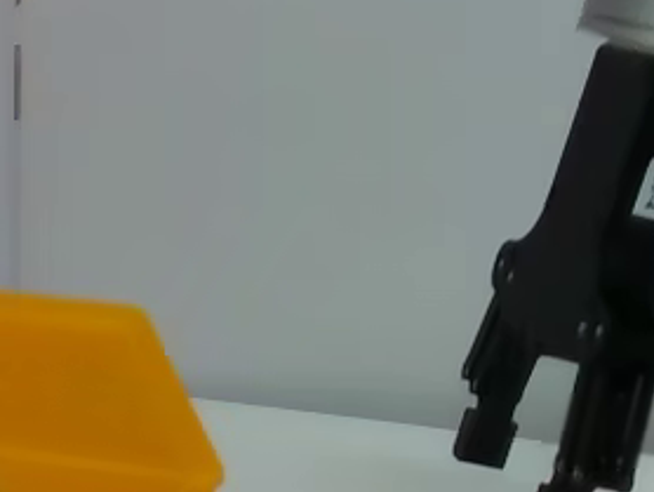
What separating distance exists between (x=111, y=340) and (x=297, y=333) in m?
0.34

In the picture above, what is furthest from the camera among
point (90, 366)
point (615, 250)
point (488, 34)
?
point (488, 34)

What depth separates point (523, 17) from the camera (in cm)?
80.2

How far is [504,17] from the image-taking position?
0.80 metres

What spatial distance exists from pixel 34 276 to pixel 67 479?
0.36 metres

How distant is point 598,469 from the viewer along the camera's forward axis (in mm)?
455

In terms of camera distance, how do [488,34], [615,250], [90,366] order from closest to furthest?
[615,250] < [90,366] < [488,34]

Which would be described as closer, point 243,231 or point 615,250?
point 615,250

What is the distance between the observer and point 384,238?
0.83 m

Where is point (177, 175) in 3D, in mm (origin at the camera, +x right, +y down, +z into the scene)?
(-88, -42, 847)

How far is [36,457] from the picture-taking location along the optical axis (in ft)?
1.73

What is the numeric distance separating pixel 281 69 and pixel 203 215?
0.10m

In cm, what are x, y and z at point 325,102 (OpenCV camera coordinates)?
(-0.1, -8.2, 82.6)

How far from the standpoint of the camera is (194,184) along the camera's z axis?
2.777ft

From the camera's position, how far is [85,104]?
33.46 inches

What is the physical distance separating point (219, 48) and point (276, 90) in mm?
41

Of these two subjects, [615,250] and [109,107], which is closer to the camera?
[615,250]

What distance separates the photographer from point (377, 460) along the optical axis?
0.75m

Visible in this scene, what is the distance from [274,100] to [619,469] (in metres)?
0.43

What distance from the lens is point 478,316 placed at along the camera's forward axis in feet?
2.71

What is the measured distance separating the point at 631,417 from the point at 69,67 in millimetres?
494

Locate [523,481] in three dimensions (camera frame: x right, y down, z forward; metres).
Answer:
(0.100, 0.120, 0.724)

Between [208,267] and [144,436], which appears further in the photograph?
[208,267]
